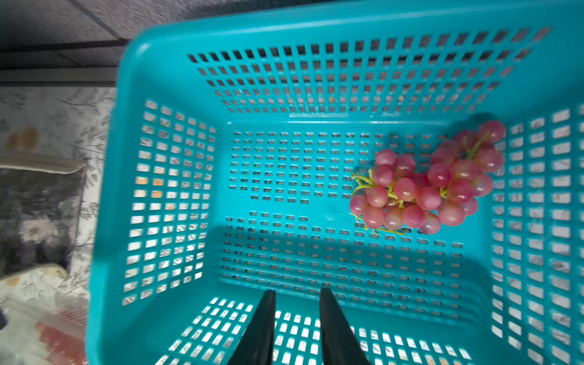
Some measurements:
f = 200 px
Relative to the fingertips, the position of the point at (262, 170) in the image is higher.
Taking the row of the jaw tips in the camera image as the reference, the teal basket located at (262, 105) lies above it.
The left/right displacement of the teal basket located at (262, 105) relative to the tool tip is 1.5 inches left.
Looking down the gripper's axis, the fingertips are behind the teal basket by 6.8 inches.
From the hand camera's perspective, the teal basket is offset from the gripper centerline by 2.3 inches up.
